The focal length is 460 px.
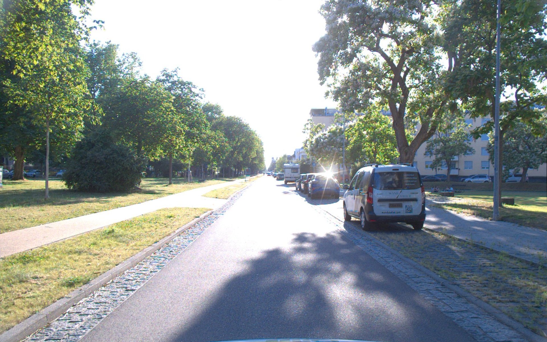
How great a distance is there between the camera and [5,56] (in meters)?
11.5

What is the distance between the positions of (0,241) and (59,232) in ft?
5.29

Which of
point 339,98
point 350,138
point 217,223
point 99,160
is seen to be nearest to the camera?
point 217,223

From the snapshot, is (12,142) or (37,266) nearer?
(37,266)

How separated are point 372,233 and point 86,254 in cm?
705

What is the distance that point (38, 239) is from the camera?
9496 millimetres

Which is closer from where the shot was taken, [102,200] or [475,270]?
[475,270]

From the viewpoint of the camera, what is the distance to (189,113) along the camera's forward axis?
124 ft

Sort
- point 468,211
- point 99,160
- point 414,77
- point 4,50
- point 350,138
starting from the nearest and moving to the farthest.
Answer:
point 4,50
point 468,211
point 99,160
point 414,77
point 350,138

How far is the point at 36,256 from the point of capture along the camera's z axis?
25.0 ft

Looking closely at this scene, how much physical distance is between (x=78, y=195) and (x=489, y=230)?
59.5 feet

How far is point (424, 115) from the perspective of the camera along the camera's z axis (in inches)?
1043

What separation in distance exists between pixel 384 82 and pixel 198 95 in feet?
52.6

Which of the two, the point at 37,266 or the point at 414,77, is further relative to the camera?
the point at 414,77

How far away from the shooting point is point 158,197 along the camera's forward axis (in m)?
26.0

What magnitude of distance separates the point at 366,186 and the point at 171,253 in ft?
20.0

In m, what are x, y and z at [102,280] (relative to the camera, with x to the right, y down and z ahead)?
(-2.40, 1.46, 6.29)

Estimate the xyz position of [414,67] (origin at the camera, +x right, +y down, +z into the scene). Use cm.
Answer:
(823, -576, 2765)

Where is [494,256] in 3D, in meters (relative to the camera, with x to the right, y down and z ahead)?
(4.07, 1.58, 8.66)

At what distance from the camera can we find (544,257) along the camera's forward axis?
8068 mm

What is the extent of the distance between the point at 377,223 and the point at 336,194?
15.5 m

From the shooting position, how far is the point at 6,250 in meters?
8.09

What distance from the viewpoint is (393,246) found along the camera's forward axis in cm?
991
